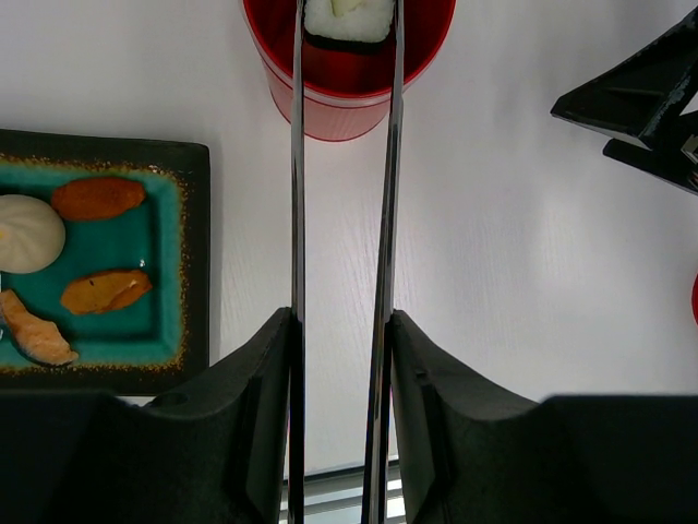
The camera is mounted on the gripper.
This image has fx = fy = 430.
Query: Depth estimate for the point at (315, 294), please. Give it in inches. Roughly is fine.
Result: That's 15 inches.
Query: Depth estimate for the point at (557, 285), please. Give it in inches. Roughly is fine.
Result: That's 15 inches.
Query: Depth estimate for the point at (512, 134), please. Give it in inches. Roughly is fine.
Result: That's 15 inches.
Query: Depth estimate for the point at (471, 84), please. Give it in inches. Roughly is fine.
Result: That's 14 inches.
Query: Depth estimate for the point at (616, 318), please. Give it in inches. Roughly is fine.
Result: That's 16 inches.
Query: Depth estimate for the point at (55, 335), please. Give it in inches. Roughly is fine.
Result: That's 13 inches.
